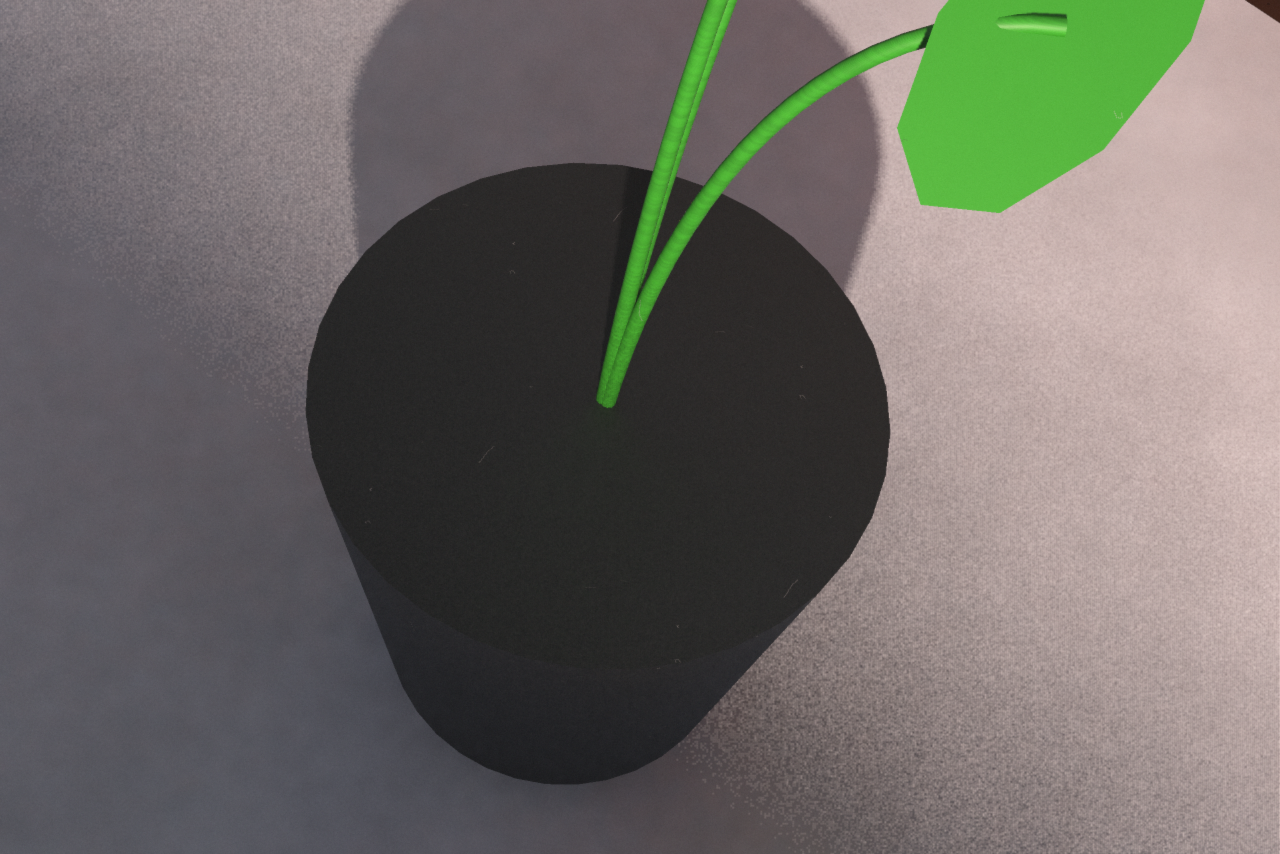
Seen from the camera, the spot at [461, 486] lies at a depth of 0.539 m.
The distance from the camera to the spot at [483, 742] is 0.613 m.
Of the two, the spot at [716, 398] and the spot at [881, 719], the farther is the spot at [881, 719].
From the camera's viewpoint, the farther of the spot at [1266, 9] and the spot at [714, 635] is the spot at [1266, 9].
Looking through the camera, the spot at [678, 247] is about 0.493 m away.
